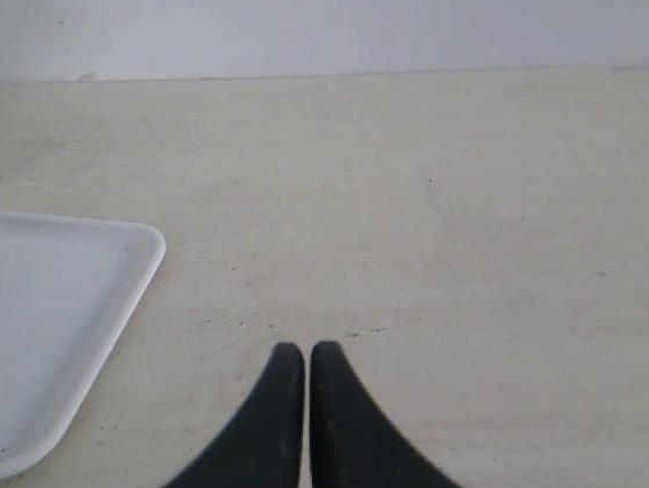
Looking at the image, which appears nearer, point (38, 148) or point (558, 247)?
point (558, 247)

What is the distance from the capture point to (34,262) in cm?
39.4

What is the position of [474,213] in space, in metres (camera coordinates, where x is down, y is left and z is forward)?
(-0.023, -0.114, 0.441)

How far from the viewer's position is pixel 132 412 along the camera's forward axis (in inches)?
11.98

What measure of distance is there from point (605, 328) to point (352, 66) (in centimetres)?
41.3

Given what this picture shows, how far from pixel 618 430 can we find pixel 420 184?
0.24 metres

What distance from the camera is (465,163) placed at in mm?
497

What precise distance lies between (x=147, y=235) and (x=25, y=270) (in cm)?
8.2

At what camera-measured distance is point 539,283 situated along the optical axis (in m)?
0.38

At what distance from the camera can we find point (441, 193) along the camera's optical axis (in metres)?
0.46

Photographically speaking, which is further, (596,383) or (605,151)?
(605,151)

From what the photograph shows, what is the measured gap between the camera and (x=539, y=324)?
352mm

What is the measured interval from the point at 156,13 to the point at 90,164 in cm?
20.2

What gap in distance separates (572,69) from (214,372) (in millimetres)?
546

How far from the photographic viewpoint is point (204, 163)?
499 mm

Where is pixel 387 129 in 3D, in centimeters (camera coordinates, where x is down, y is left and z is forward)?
(-10.9, -6.0, 54.8)

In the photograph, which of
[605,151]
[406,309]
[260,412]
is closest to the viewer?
[260,412]

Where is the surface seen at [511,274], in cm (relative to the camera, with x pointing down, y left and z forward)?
(2.0, -12.4, 38.7)

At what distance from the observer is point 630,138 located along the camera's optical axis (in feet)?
1.74

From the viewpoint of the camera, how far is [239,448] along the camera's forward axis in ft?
0.26

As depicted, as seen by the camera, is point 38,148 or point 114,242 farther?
point 38,148

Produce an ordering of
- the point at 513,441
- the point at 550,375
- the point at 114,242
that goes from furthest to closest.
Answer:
the point at 114,242 → the point at 550,375 → the point at 513,441
